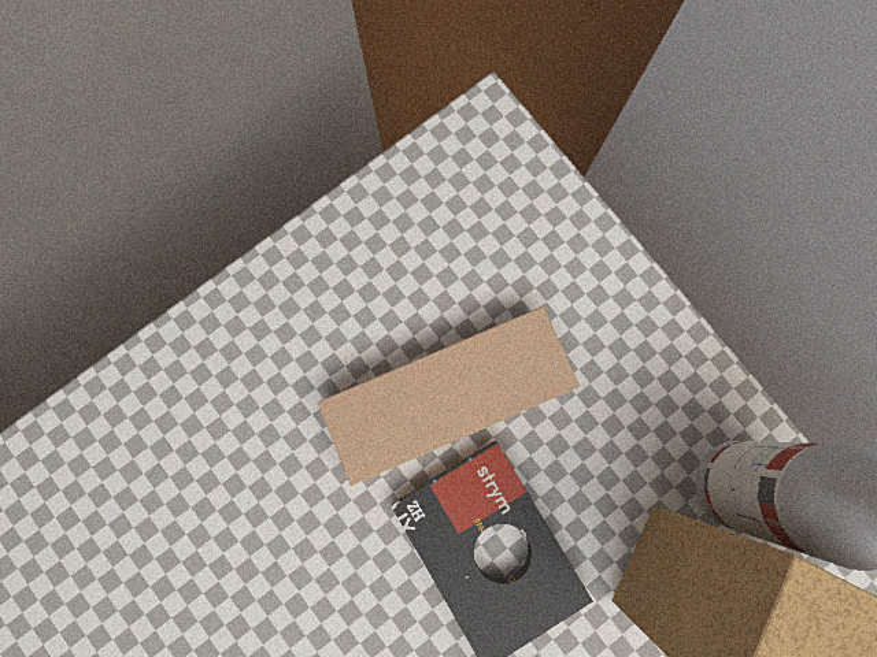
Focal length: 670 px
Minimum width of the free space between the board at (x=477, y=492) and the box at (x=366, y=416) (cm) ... 1 cm
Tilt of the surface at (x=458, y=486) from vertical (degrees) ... 90°
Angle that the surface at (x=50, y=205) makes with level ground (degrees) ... 90°
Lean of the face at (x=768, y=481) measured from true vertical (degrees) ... 0°
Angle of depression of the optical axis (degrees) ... 81°
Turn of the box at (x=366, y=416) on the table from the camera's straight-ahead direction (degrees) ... 68°
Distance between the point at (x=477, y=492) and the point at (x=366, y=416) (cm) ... 9 cm
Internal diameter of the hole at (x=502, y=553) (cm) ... 4 cm
